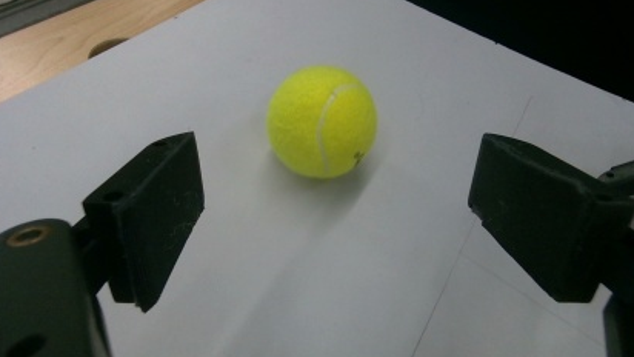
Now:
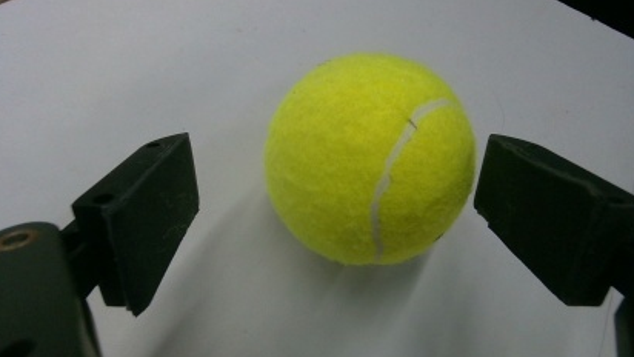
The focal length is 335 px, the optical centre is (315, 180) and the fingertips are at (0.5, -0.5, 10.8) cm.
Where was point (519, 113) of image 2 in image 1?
[434, 105]
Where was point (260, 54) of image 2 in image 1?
[262, 74]
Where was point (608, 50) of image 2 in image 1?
[504, 63]
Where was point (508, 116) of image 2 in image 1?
[426, 106]
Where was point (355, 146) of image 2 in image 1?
[308, 105]
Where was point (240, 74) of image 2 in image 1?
[249, 87]
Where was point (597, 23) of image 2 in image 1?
[499, 46]
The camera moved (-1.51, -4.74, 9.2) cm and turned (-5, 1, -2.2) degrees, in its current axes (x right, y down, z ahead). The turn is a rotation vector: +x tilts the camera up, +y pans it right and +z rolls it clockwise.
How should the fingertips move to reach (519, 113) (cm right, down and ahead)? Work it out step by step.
Same point in image 1: (434, 105)
Lens distortion: small
Corrected for the turn = (434, 105) rotated by (5, -1, 2.2) degrees = (434, 79)
Shift in x = 434 − 519 = -85 px
Pixels from centre = 434 − 315 = 119 px
Depth = (focal length × move right − pixels from centre × move ahead) ÷ shift = (335 × (-1.51) − 119 × 9.2) ÷ (-85) = (-505.85 − 1094.8) ÷ (-85) = -1600.65 ÷ (-85) = 18.8 cm
Right of the camera ≈ 11.6 cm
Down from the camera ≈ -3.8 cm
From the fingertips = (right, down, depth) − fingertips = (11.6, -3.8, 18.8) − (0.5, -0.5, 10.8) = (11.1, -3.3, 8.0) cm
Between the fingers? no
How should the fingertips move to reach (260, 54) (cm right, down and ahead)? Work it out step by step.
Same point in image 1: (262, 74)
Lens distortion: small
Corrected for the turn = (262, 74) rotated by (5, -1, 2.2) degrees = (259, 38)
Shift in y = 38 − 54 = -16 px
Pixels from centre = 38 − 180 = -142 px
Depth = (focal length × move down − pixels from centre × move ahead) ÷ shift = (335 × (-4.74) − (-142) × 9.2) ÷ (-16) = (-1587.9 − (-1306.4)) ÷ (-16) = -281.5 ÷ (-16) = 17.6 cm
Right of the camera = (x − centre x) × depth ÷ focal length = (260 − 315) × 17.6 ÷ 335 = -2.9 cm
Down from the camera = (y − centre y) × depth ÷ focal length = (54 − 180) × 17.6 ÷ 335 = -6.6 cm
From the fingertips = (right, down, depth) − fingertips = (-2.9, -6.6, 17.6) − (0.5, -0.5, 10.8) = (-3.4, -6.1, 6.8) cm
Between the fingers? no
